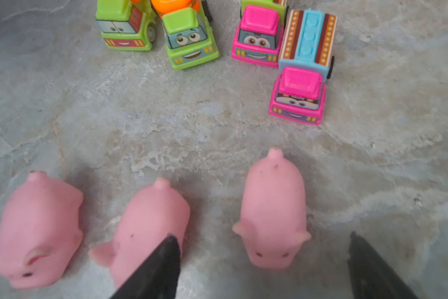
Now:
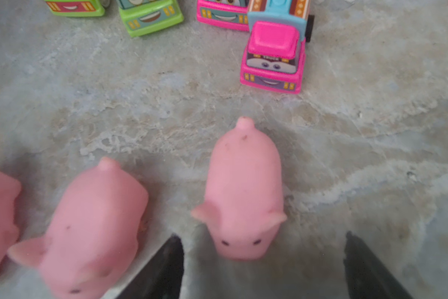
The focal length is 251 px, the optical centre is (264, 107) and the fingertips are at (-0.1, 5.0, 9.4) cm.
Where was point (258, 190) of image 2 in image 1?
[287, 212]
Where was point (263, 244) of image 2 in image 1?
[290, 256]
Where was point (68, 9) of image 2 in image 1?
[122, 44]
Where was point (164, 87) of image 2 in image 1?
[202, 114]
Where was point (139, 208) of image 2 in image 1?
[185, 221]
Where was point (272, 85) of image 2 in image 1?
[297, 118]
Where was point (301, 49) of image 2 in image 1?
[323, 89]
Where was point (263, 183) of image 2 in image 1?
[291, 206]
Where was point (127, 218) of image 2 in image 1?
[177, 229]
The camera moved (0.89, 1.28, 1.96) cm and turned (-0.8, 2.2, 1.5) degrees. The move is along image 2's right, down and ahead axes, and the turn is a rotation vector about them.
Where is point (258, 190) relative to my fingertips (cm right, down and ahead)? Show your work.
Same point in image 1: (287, 212)
Lens distortion: small
Corrected for the turn = (287, 212) rotated by (0.8, -2.2, -1.5) degrees = (280, 207)
Disparity in x = 280 - 258 = 22 px
Pixels from centre = 280 - 264 = 16 px
Depth = (focal length * move right - pixels from centre * move ahead) / disparity = (251 * 0.89 - 16 * 1.96) / 22 = (223.39 - 31.36) / 22 = 192.03 / 22 = 8.7 cm
Right of the camera: about -0.2 cm
Down from the camera: about 2.7 cm
Offset = (right, down, depth) - fingertips = (-0.2, 2.7, 8.7) - (-0.1, 5.0, 9.4) = (-0.1, -2.3, -0.7) cm
Is that point where the fingertips would close? no
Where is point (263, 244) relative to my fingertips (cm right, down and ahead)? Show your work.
Same point in image 1: (290, 256)
Lens distortion: small
Corrected for the turn = (290, 256) rotated by (0.8, -2.2, -1.5) degrees = (284, 250)
Disparity in x = 284 - 263 = 21 px
Pixels from centre = 284 - 264 = 20 px
Depth = (focal length * move right - pixels from centre * move ahead) / disparity = (251 * 0.89 - 20 * 1.96) / 21 = (223.39 - 39.2) / 21 = 184.19 / 21 = 8.8 cm
Right of the camera: about 0.0 cm
Down from the camera: about 4.5 cm
Offset = (right, down, depth) - fingertips = (0.0, 4.5, 8.8) - (-0.1, 5.0, 9.4) = (0.1, -0.5, -0.6) cm
Is that point where the fingertips would close? yes
